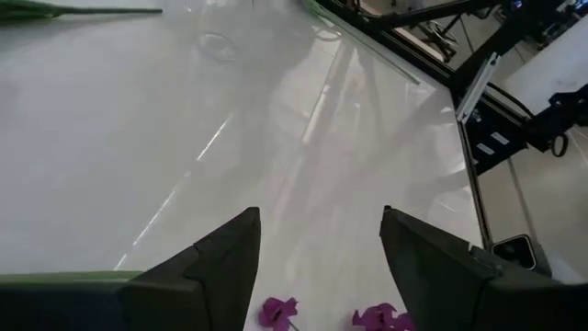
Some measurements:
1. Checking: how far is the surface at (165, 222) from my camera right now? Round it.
22 centimeters
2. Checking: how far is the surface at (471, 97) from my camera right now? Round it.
60 centimeters
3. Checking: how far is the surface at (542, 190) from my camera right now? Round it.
278 centimeters
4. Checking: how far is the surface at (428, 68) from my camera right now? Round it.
64 centimeters
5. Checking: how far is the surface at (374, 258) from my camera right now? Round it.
29 centimeters
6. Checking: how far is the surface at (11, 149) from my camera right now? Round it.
20 centimeters
